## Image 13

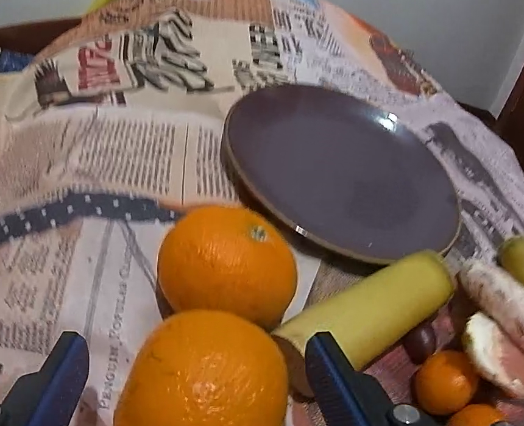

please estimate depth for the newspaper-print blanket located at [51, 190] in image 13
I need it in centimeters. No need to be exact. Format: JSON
{"estimate_cm": 20}
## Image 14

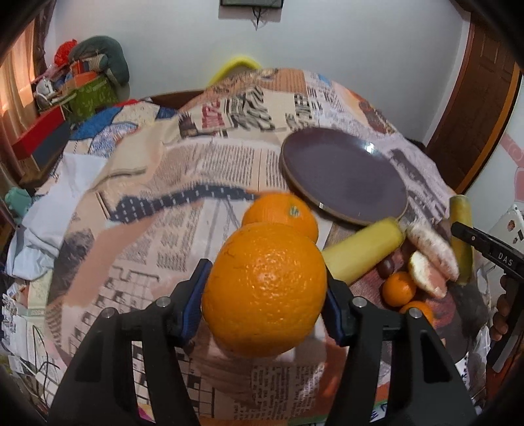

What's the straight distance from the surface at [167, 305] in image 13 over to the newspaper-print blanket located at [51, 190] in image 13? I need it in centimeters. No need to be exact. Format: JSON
{"estimate_cm": 10}
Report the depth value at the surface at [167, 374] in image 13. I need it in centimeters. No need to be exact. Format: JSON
{"estimate_cm": 9}
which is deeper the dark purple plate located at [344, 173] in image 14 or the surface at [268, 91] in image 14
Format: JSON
{"estimate": "surface at [268, 91] in image 14"}
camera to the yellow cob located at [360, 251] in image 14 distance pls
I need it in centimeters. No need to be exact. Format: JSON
{"estimate_cm": 15}
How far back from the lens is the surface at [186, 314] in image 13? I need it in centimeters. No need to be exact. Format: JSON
{"estimate_cm": 12}
